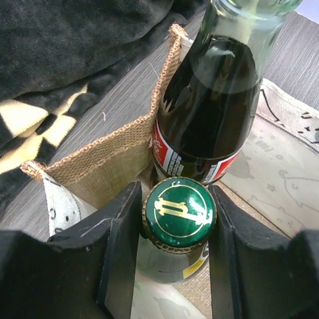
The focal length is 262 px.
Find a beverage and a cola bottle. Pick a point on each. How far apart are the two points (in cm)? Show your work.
Beverage: pixel (179, 211), depth ≈ 9.9 cm
Cola bottle: pixel (207, 100), depth ≈ 10.9 cm
Offset across the image ≈ 4.6 cm
Depth offset = 10.9 - 9.9 = 1.0 cm
Distance = sqrt(offset across the image^2 + depth offset^2) = sqrt(4.6^2 + 1.0^2) = 4.7 cm
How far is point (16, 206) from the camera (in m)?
0.265
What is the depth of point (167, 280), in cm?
15.5
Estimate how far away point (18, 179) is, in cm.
25.9
